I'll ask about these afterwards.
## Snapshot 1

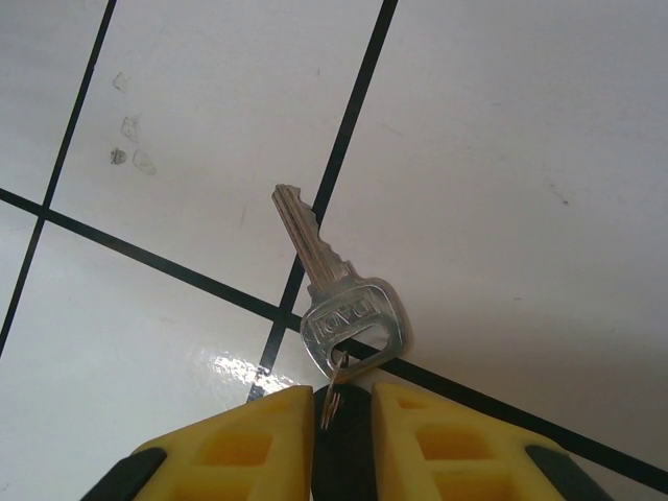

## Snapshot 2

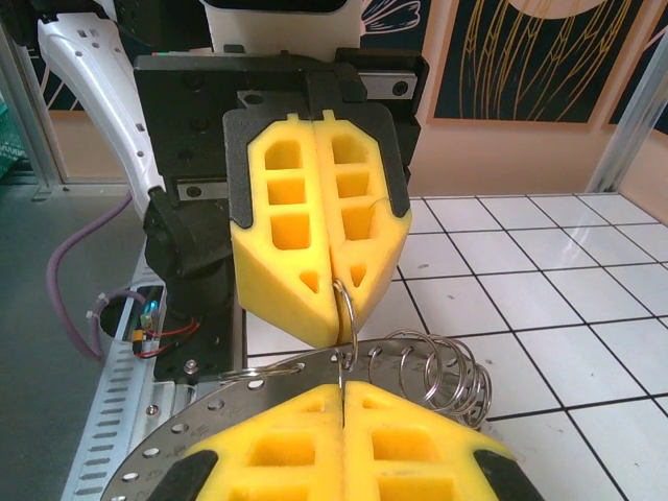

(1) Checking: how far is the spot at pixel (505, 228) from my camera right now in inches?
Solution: About 25.6 inches.
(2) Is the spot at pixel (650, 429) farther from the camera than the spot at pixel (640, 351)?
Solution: No.
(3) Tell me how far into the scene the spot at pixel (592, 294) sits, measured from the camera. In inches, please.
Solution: About 21.0 inches.
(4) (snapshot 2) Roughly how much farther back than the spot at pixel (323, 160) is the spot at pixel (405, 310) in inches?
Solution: About 14.4 inches.
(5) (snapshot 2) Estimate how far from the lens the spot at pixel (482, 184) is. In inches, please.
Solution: About 31.2 inches.
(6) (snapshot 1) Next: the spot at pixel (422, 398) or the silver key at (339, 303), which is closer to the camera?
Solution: The spot at pixel (422, 398).
